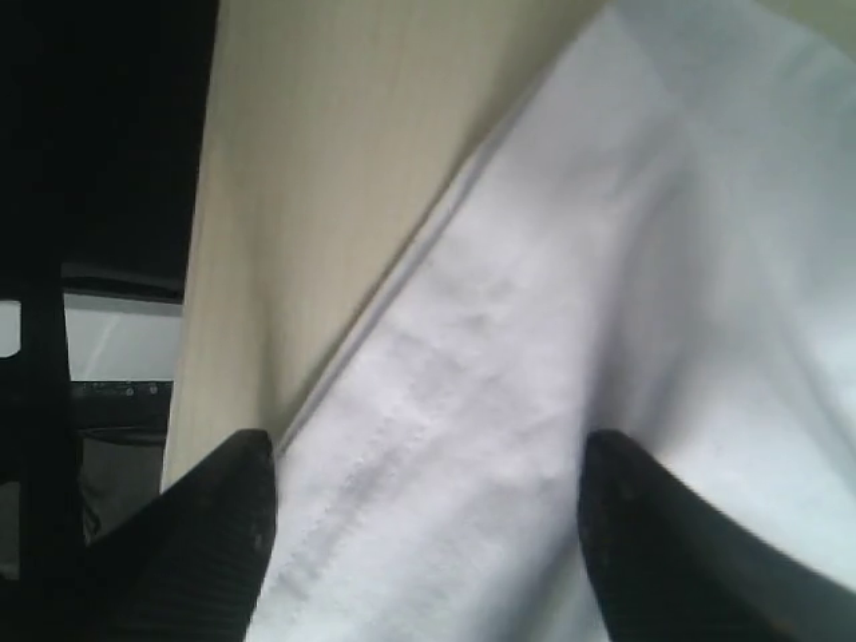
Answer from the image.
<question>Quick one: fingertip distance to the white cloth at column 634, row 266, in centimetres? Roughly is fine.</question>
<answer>5 cm</answer>
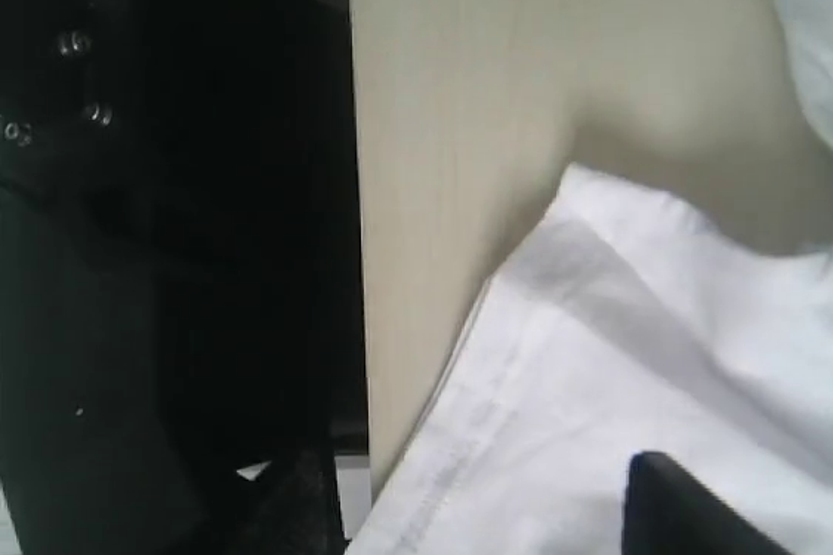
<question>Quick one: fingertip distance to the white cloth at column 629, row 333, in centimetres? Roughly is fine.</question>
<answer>10 cm</answer>
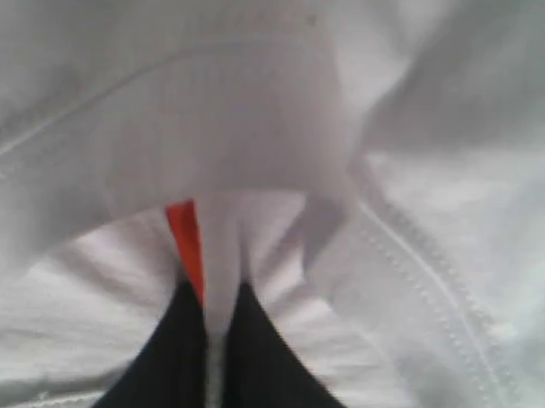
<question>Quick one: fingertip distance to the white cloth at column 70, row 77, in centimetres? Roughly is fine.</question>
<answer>6 cm</answer>
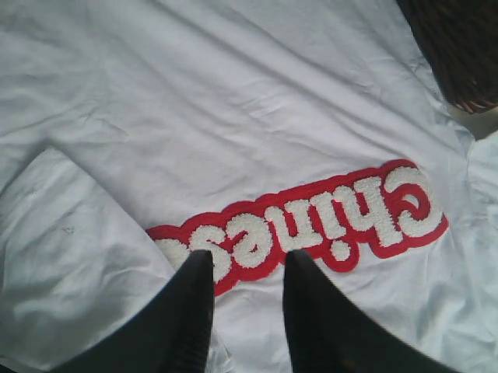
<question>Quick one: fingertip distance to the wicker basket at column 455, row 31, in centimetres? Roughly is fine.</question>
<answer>42 cm</answer>
